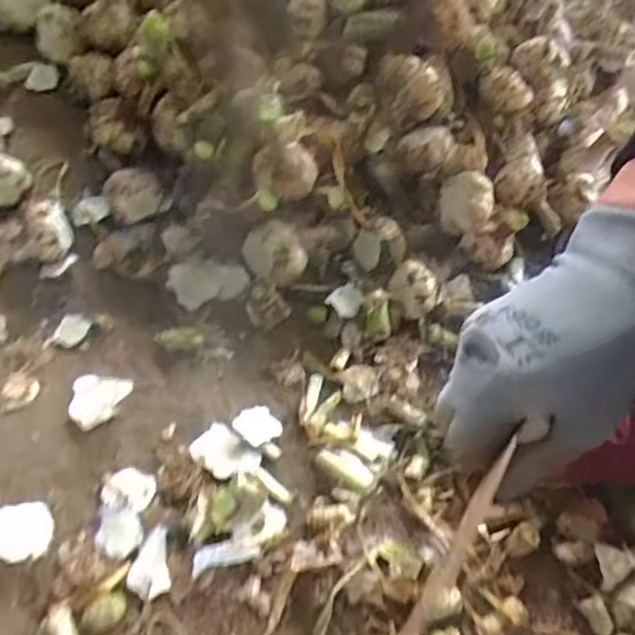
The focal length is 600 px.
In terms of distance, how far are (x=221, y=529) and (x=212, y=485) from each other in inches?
1.16

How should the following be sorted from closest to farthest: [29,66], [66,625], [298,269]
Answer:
1. [66,625]
2. [298,269]
3. [29,66]

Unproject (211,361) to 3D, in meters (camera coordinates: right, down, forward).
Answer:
(-0.085, 0.035, 0.479)

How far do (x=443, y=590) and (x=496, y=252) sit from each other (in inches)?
11.24

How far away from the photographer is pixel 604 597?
15.35 inches

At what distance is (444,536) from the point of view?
1.331 ft

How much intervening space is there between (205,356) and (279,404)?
0.237 ft

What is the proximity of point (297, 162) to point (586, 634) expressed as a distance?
38.9 centimetres

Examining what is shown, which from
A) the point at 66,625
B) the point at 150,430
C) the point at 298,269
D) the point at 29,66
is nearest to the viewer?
the point at 66,625

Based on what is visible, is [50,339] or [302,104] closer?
[50,339]

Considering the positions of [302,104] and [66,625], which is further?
[302,104]

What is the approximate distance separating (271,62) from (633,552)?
1.539 ft

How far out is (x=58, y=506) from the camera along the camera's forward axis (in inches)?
16.17

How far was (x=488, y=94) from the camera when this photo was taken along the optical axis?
54.4cm

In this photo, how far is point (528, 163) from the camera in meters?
0.527

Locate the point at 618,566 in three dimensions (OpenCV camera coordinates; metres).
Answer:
(0.198, 0.164, 0.395)

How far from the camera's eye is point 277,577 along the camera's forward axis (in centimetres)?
39.4

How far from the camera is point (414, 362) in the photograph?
0.479m

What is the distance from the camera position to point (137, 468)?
424 millimetres

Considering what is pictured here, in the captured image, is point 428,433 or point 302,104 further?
point 302,104

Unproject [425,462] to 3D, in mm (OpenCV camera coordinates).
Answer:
(79, 105, 436)

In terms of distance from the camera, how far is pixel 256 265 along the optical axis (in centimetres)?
49.8

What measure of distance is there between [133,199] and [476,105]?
12.92 inches
